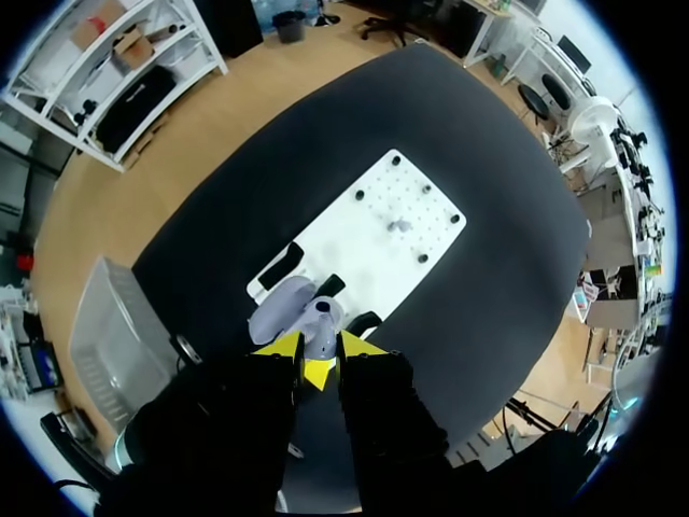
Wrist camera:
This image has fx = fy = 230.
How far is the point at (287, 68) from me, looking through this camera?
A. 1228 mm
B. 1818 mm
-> A
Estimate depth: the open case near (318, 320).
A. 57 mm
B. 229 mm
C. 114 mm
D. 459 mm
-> C
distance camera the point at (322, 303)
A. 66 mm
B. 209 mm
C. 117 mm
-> C
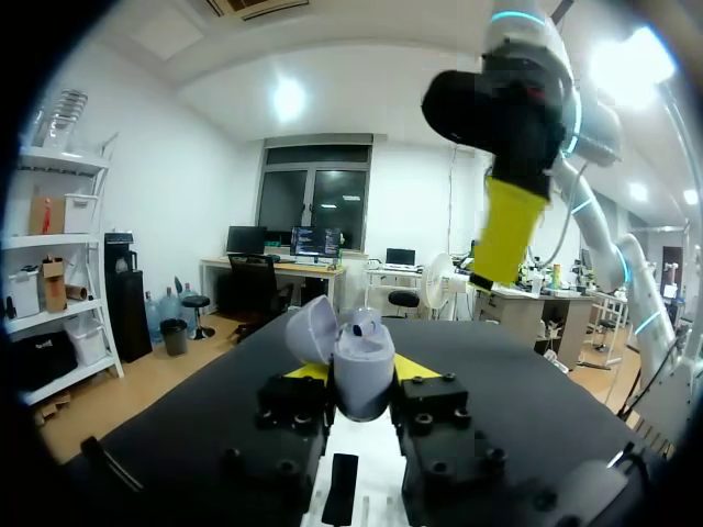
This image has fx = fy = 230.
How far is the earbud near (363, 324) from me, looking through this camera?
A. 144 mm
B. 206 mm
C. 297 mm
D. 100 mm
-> D
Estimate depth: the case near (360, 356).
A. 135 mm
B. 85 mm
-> B
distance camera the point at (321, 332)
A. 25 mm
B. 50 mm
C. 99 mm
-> C
